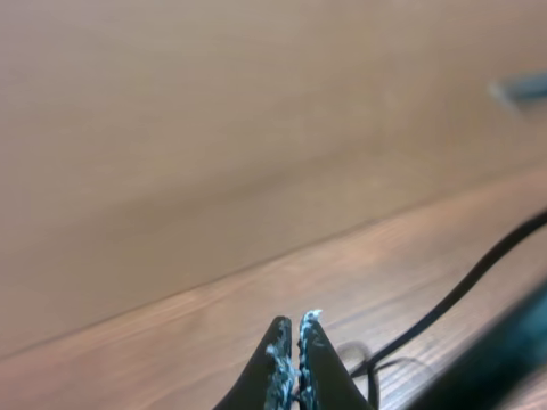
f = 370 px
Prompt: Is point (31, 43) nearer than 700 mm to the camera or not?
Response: yes

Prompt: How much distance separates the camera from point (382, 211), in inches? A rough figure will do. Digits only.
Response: 29

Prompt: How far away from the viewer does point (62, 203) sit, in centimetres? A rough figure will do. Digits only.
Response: 50

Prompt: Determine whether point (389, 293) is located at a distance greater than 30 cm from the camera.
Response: yes

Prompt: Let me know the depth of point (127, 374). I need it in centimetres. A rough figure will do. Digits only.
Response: 62

